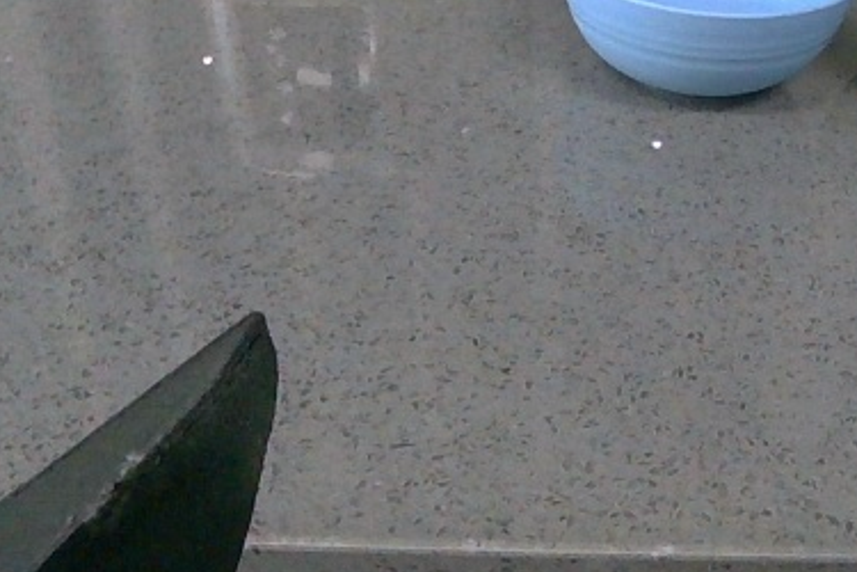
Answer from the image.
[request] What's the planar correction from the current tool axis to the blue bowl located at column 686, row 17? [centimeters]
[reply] right by 4.0, down by 6.0
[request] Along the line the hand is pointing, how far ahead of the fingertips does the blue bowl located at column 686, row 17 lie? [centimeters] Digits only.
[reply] 25.5
